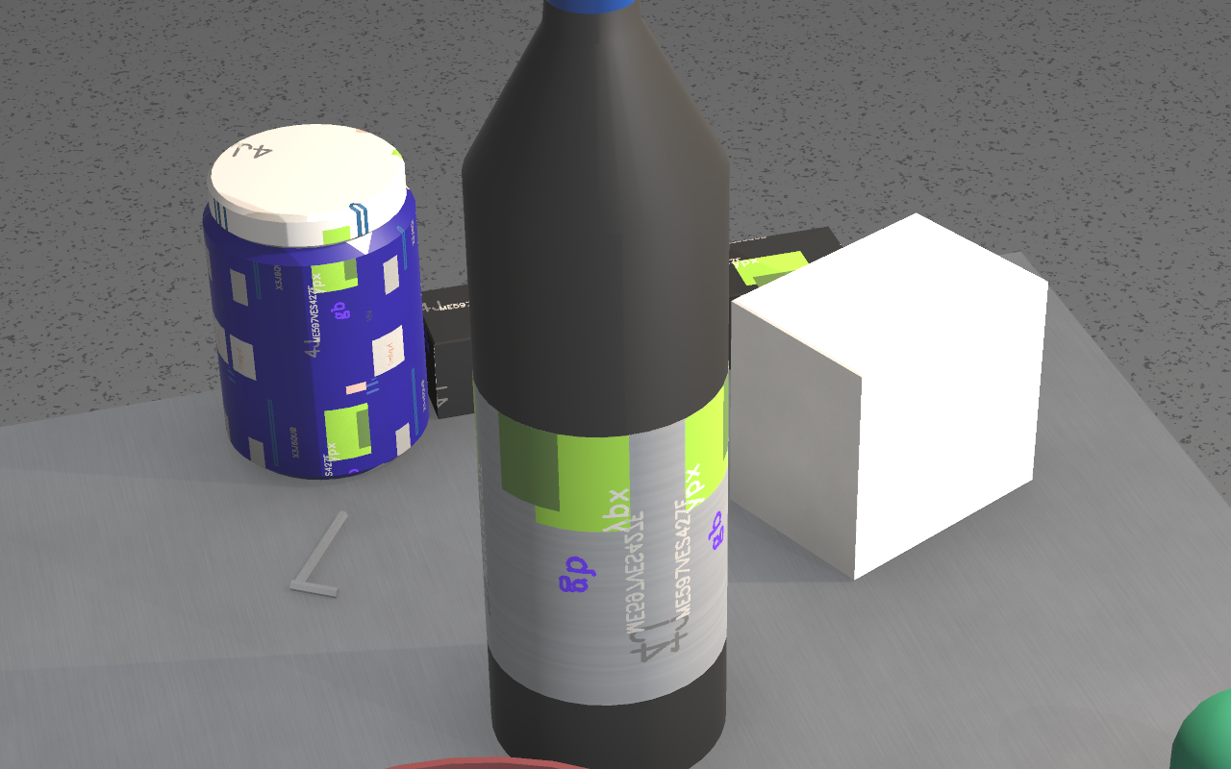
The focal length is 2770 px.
1. Distance between the jar @ x=316, y=300 and the hex key @ x=313, y=561 please
Options: 10 centimetres | 21 centimetres
10 centimetres
2. What's the length of the vector from pixel x=1084, y=679 to the box @ x=885, y=392?
Options: 13 centimetres | 22 centimetres | 37 centimetres
13 centimetres
3. Quick sanity check: the hex key @ x=313, y=561 more than 200 centimetres out from the camera?
Options: Yes | No
No
4. Could you check if pixel x=416, y=1 is closer to the camera than 560 centimetres?
Options: Yes | No
Yes
5. Give me the range from the camera to pixel x=1088, y=132.
Options: 539 centimetres | 308 centimetres
308 centimetres
6. depth of the box @ x=885, y=392
Options: 327 centimetres | 106 centimetres | 60 centimetres | 186 centimetres
106 centimetres
